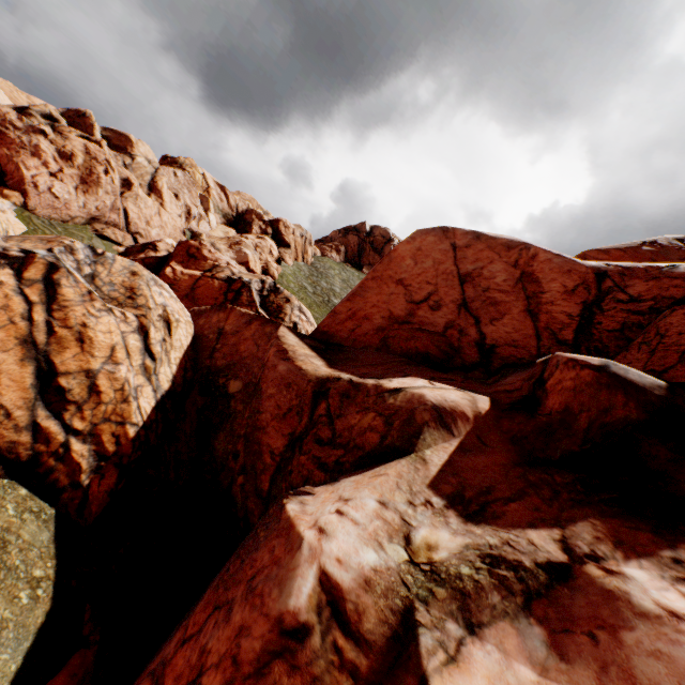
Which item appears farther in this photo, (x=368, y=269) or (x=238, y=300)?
(x=368, y=269)

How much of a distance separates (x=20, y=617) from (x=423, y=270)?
2236 centimetres

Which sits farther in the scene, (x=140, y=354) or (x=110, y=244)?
(x=110, y=244)

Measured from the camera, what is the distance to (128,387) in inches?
479

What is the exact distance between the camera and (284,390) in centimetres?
1330

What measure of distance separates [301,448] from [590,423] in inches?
349

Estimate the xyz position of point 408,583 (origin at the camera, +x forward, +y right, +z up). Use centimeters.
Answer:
(593, 114, -418)

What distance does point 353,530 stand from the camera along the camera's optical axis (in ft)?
21.3

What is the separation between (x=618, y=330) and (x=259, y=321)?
1731 centimetres

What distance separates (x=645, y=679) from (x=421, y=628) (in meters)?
2.93

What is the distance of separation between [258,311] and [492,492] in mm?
17501

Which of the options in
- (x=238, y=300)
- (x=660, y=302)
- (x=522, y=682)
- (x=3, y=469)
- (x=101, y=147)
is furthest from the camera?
(x=101, y=147)

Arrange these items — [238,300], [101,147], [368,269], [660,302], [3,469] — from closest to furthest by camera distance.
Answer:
[3,469]
[660,302]
[238,300]
[101,147]
[368,269]

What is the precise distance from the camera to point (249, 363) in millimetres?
16469

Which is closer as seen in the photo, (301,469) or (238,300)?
(301,469)

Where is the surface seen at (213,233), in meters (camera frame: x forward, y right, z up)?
(41.06, -15.46, 13.02)

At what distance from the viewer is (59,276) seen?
11641 millimetres

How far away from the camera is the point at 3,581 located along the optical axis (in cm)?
807

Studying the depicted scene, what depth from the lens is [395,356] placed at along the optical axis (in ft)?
57.3

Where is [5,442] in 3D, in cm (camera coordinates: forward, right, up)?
(980, -963, -286)

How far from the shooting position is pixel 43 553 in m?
9.06

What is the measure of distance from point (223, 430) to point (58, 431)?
5672 millimetres

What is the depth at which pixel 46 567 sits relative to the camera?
8859mm
